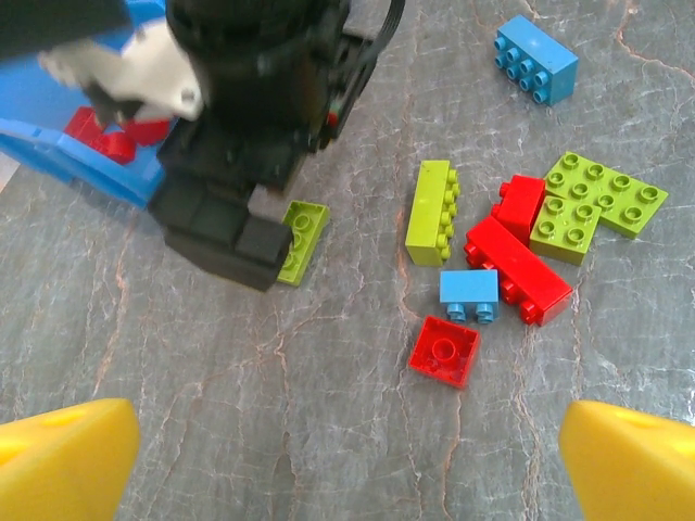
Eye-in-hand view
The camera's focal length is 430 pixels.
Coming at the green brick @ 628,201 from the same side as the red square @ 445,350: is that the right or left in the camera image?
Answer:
Left.
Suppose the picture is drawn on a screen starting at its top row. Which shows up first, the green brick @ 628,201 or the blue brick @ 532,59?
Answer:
The blue brick.
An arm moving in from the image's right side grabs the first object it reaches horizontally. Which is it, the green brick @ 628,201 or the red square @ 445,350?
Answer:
The green brick.
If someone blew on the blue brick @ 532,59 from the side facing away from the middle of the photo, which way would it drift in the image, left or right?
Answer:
Left.
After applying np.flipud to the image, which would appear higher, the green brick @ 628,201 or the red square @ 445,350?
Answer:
The red square.
